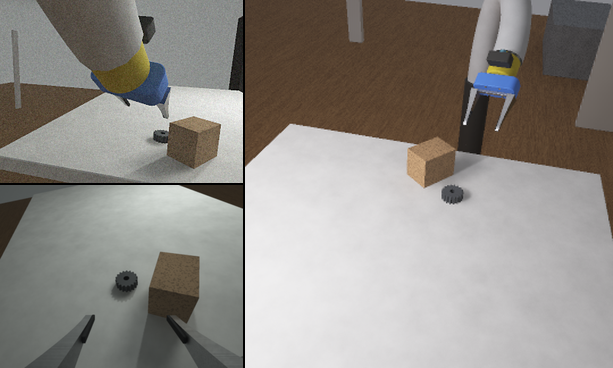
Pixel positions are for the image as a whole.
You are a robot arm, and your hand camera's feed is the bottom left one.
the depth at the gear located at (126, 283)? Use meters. approx. 0.283 m
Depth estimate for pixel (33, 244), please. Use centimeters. approx. 47.6 cm
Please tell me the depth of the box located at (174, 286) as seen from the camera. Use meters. approx. 0.197 m
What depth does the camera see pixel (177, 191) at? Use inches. approx. 26.9 in
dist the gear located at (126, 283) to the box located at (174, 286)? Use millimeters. approx. 108 mm
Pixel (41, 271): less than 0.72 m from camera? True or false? true
